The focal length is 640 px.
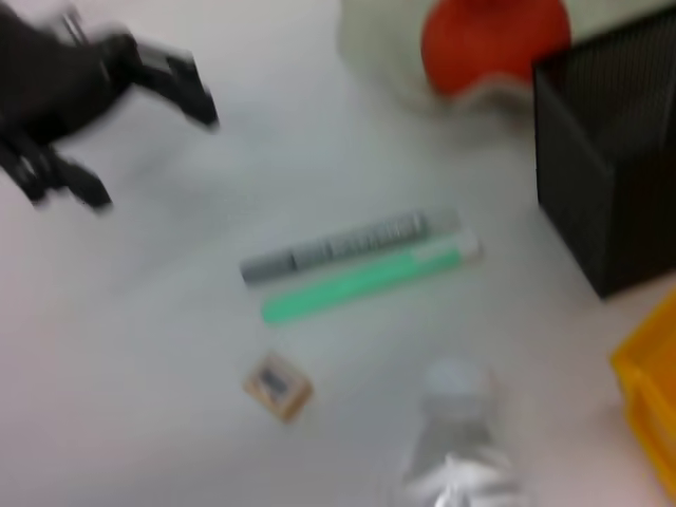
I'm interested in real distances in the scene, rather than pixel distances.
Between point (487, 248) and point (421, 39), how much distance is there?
14.1cm

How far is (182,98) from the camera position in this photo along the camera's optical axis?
33.0 centimetres

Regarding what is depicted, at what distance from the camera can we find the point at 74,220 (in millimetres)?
449

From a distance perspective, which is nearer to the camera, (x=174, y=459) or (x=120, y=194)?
(x=174, y=459)

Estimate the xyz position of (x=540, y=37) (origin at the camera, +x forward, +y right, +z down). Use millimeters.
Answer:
(357, 108, -121)

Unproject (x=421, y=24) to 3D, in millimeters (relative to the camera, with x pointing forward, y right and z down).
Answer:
(437, 52, -157)

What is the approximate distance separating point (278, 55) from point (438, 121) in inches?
5.97

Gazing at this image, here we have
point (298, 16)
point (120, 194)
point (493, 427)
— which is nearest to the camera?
point (493, 427)

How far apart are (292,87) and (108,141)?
14.6 cm

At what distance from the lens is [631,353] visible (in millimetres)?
251

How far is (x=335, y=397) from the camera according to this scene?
1.072ft

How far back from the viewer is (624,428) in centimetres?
28.6

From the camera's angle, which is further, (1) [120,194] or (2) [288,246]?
(1) [120,194]

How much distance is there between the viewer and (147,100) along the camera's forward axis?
1.639 ft

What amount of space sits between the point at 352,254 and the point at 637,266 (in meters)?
0.149

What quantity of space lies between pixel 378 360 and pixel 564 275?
10.5 centimetres

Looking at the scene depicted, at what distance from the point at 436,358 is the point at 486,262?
6.1 cm

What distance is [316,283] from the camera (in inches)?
14.42

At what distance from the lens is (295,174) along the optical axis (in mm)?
419

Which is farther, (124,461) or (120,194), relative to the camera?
(120,194)

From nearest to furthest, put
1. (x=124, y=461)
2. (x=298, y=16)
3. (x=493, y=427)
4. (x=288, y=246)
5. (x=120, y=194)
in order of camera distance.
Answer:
(x=493, y=427), (x=124, y=461), (x=288, y=246), (x=120, y=194), (x=298, y=16)

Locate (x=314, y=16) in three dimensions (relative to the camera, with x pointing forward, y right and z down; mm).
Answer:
(503, -24, -187)

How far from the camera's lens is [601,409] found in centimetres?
29.2
